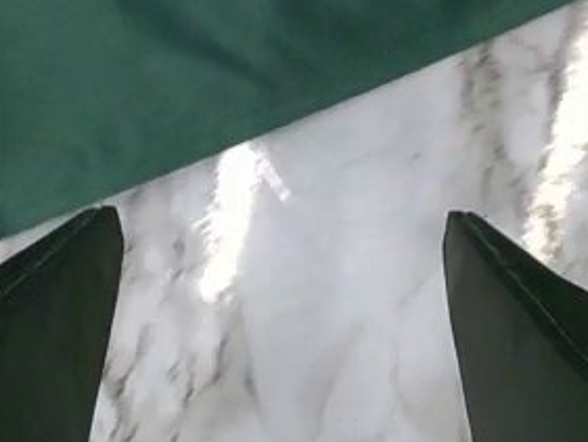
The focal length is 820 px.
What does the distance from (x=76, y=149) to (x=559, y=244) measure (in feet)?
0.47

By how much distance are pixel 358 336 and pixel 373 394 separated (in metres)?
0.02

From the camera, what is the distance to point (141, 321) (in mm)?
264

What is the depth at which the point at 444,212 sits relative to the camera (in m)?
0.24

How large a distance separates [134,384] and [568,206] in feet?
0.48

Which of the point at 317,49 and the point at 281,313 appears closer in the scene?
the point at 317,49

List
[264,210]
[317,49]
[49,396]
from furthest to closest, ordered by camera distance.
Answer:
1. [264,210]
2. [317,49]
3. [49,396]

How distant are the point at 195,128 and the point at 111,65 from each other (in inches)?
1.17

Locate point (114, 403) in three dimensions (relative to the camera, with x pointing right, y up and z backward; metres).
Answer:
(-0.058, -0.059, -0.276)

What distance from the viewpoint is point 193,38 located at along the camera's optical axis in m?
0.23

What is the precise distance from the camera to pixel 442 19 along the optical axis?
0.712 feet

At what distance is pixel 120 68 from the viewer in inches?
9.14

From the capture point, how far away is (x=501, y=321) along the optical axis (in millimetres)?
107

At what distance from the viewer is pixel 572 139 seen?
227mm

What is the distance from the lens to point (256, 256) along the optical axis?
251mm

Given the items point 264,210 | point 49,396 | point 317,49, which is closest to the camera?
point 49,396

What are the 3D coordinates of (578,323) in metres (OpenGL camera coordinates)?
(0.032, -0.011, -0.093)

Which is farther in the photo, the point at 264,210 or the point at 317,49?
the point at 264,210

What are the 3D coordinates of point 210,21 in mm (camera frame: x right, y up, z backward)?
(-23, 56, -225)

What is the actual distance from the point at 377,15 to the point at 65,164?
10.1 cm

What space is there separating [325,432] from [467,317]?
0.15m

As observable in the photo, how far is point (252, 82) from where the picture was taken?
23.0cm
